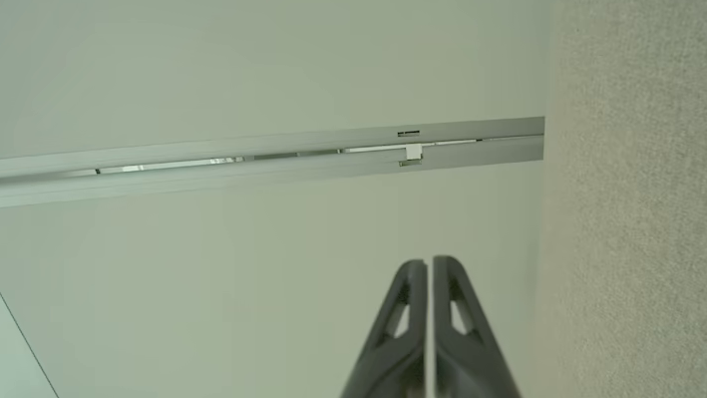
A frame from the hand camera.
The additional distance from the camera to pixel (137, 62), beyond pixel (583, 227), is 45.4 cm.
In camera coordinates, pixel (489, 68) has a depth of 70.0 cm.
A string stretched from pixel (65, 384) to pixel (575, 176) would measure 102.9 cm.
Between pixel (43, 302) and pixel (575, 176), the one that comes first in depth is pixel (575, 176).
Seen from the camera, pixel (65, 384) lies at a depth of 96.8 cm.
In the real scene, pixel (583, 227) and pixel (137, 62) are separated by 66.6 cm, point to point.
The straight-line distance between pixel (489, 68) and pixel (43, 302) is 84.3 cm.
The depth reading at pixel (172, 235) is 83.1 cm.
